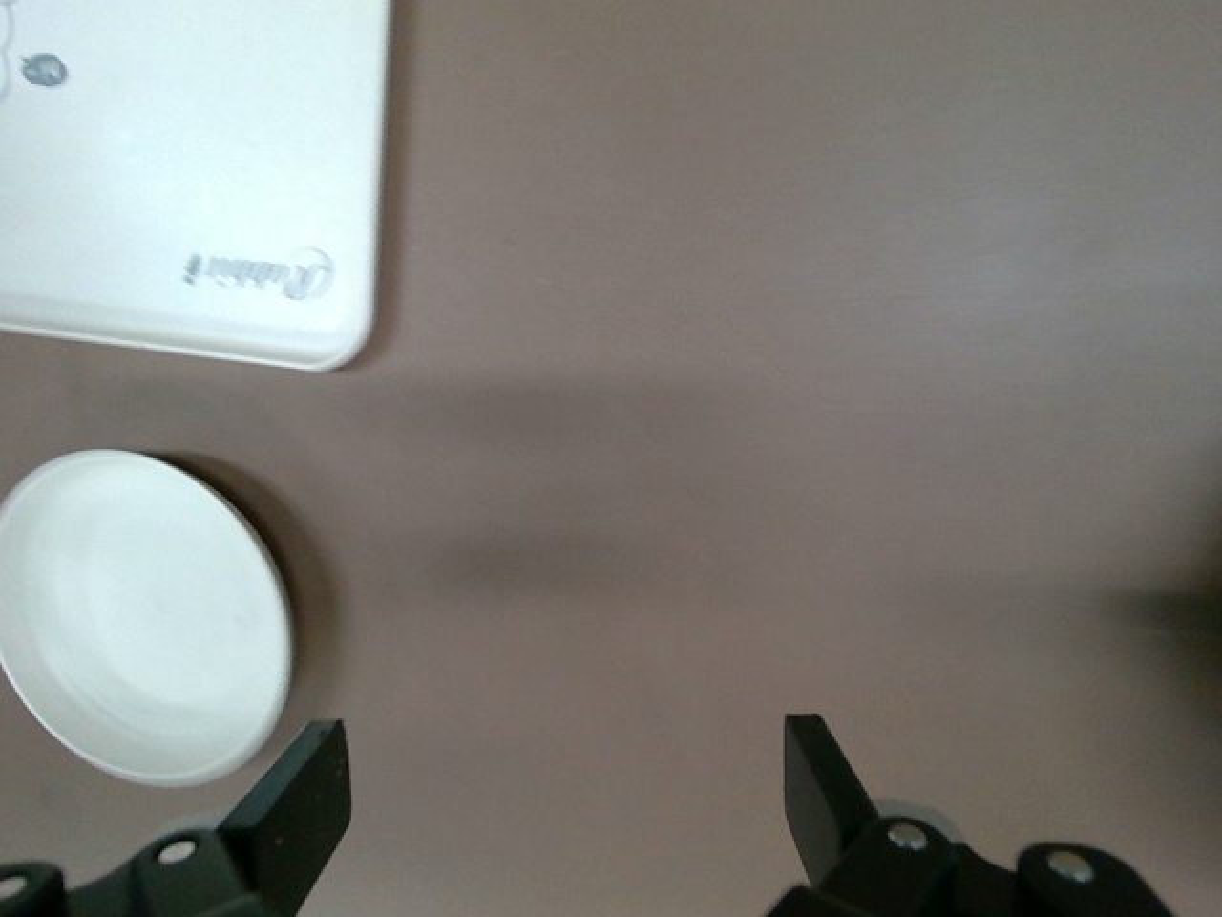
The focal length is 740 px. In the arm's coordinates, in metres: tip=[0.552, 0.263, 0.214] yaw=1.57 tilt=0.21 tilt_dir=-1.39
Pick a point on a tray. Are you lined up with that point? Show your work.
Tray: pixel (193, 144)
Going straight down, the gripper lands at: (678, 516)
Error right in the image ≈ -0.247 m
Error up in the image ≈ 0.189 m
Image right, in the arm's axes = (cos(yaw), sin(yaw)) = (cos(1.57), sin(1.57)) = (0.001, 1.000)
Image up, in the arm's axes = (-sin(yaw), cos(yaw)) = (-1.000, 0.001)
Move = error right × image right + error up × image up = -0.247 × (0.001, 1.000) + 0.189 × (-1.000, 0.001) = (-0.189, -0.247) m
Target = tip + move = (0.552, 0.263) + (-0.189, -0.247) = (0.363, 0.016) m
Distance to move = √((-0.189)² + (-0.247)²) = 0.311 m
Lined up (within 0.02 m)? 0.311 ≥ 0.02, so no
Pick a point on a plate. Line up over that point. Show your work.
Plate: pixel (146, 639)
Going straight down, the gripper lands at: (678, 516)
Error right in the image ≈ -0.322 m
Error up in the image ≈ -0.087 m
Image right, in the arm's axes = (cos(yaw), sin(yaw)) = (cos(1.57), sin(1.57)) = (0.001, 1.000)
Image up, in the arm's axes = (-sin(yaw), cos(yaw)) = (-1.000, 0.001)
Move = error right × image right + error up × image up = -0.322 × (0.001, 1.000) + (-0.087) × (-1.000, 0.001) = (0.087, -0.322) m
Target = tip + move = (0.552, 0.263) + (0.087, -0.322) = (0.639, -0.059) m
Distance to move = √(0.087² + (-0.322)²) = 0.334 m
Lined up to begin with (within 0.02 m)? 0.334 ≥ 0.02, so no
